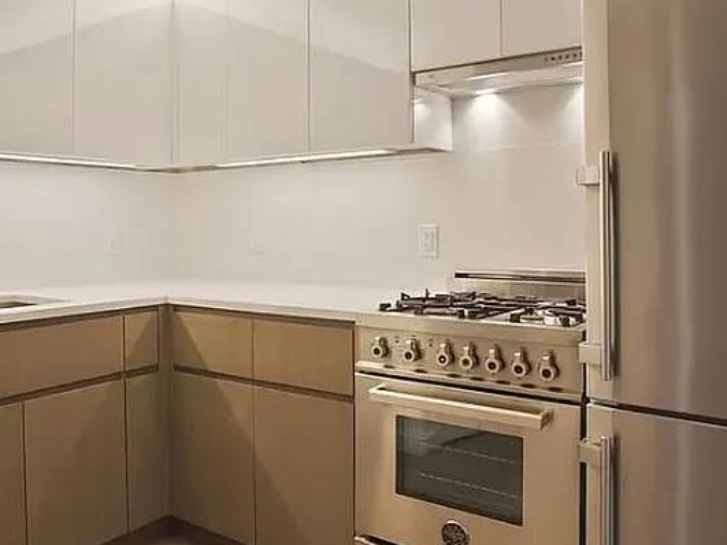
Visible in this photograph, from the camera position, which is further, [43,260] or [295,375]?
[43,260]

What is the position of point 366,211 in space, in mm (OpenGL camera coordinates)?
(-1, 250, -2995)

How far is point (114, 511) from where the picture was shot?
8.35 ft

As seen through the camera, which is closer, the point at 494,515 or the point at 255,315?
the point at 494,515

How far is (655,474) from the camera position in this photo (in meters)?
1.63

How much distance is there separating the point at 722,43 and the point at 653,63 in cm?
13

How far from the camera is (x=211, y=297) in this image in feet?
8.75

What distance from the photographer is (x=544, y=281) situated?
253 cm

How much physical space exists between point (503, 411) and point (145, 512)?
143cm

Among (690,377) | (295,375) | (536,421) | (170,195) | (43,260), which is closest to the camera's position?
(690,377)

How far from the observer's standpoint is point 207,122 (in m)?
3.03

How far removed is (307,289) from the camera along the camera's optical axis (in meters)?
2.99

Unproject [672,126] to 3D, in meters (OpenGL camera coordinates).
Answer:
(0.61, 0.30, -1.55)

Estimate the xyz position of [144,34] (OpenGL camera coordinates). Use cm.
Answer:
(-93, 100, -301)

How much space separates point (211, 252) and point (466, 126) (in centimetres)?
139

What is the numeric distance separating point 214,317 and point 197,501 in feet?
2.23

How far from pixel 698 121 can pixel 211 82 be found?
2032 millimetres

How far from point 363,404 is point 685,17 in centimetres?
132

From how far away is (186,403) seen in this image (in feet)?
8.86

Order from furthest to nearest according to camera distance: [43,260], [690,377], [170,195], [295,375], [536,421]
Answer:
[170,195], [43,260], [295,375], [536,421], [690,377]

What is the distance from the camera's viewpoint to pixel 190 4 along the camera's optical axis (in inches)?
121

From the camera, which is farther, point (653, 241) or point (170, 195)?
point (170, 195)

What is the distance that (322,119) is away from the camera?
2.69 m
